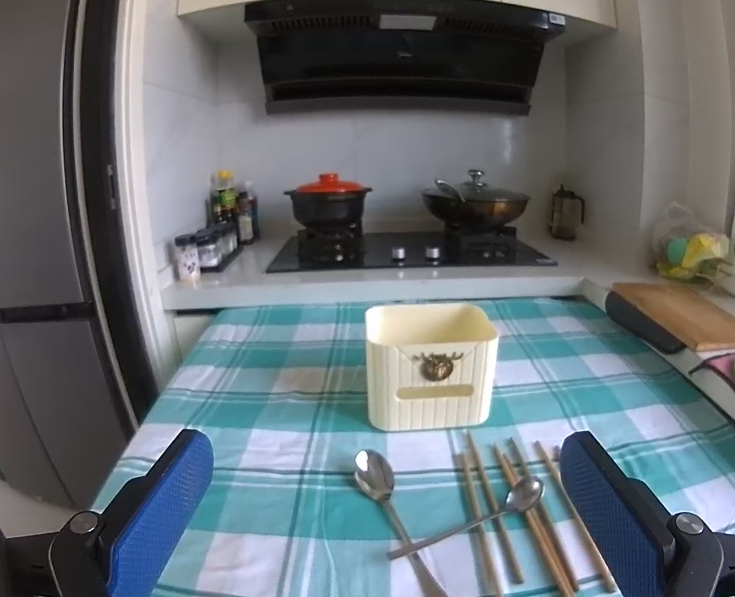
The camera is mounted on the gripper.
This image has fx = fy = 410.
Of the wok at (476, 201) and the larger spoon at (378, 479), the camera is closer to the larger spoon.
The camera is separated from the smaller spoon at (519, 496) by 369 millimetres.
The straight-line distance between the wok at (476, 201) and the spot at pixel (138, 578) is 1067 millimetres.
